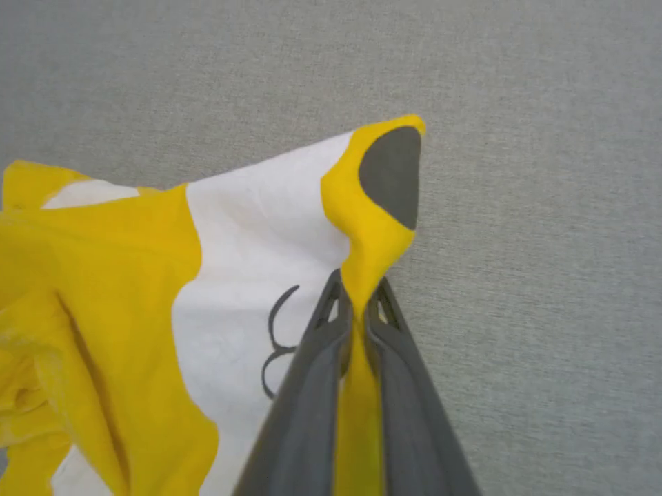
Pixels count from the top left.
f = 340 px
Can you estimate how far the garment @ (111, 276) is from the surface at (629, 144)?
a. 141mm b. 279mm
b
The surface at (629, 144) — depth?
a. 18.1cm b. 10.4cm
a
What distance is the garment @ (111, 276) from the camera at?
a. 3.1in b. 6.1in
b
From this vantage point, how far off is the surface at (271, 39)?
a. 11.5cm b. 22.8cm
b
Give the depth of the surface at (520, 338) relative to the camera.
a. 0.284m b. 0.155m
b
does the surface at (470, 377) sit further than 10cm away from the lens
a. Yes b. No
a
